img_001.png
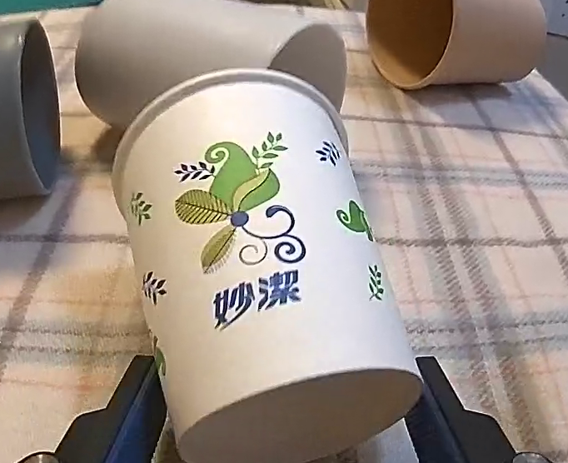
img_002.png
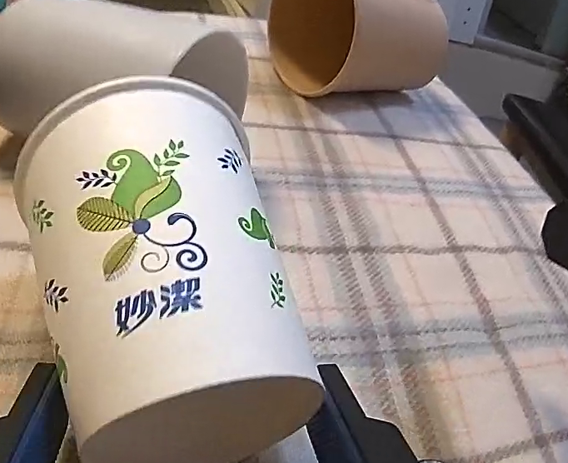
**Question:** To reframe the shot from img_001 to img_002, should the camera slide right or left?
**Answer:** right

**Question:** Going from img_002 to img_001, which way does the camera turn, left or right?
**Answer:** left

